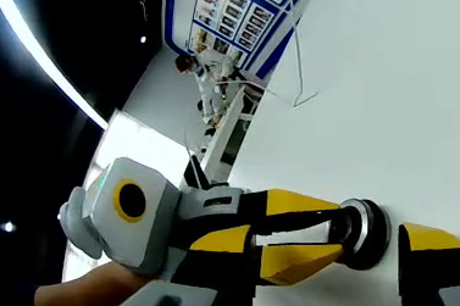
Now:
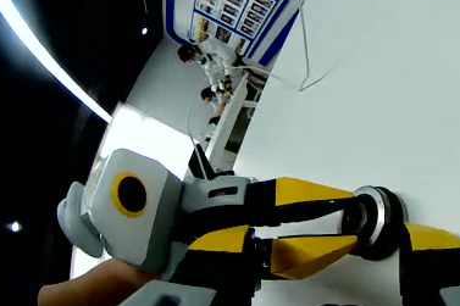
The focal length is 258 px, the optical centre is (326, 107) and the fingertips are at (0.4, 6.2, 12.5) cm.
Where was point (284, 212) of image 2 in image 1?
[275, 222]
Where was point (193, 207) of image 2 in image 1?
[189, 215]
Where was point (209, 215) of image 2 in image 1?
[204, 222]
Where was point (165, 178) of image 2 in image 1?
[163, 186]
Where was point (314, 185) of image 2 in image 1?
[303, 197]
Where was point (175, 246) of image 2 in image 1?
[171, 251]
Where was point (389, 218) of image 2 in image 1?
[372, 229]
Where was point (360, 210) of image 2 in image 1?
[346, 221]
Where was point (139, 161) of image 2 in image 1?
[139, 169]
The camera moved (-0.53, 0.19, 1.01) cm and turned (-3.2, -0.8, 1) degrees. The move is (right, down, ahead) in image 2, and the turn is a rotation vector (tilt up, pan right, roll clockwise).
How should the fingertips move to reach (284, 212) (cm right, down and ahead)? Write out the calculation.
In image 1: (275, 222)
Lens distortion: too large to triangulate
Depth ≈ 14.2 cm
Right of the camera ≈ -2.5 cm
Down from the camera ≈ 6.2 cm
Offset = (right, down, depth) − fingertips = (-2.5, 6.2, 14.2) − (0.4, 6.2, 12.5) = (-2.9, 0.0, 1.7) cm
Would closing now pinch that exact spot? no
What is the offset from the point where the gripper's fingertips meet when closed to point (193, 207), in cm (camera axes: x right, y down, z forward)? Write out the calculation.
In image 1: (189, 215)
Lens distortion: too large to triangulate
Depth ≈ 14.9 cm
Right of the camera ≈ -9.1 cm
Down from the camera ≈ 6.9 cm
Offset = (right, down, depth) − fingertips = (-9.1, 6.9, 14.9) − (0.4, 6.2, 12.5) = (-9.5, 0.7, 2.4) cm
Would closing now pinch that exact spot? no
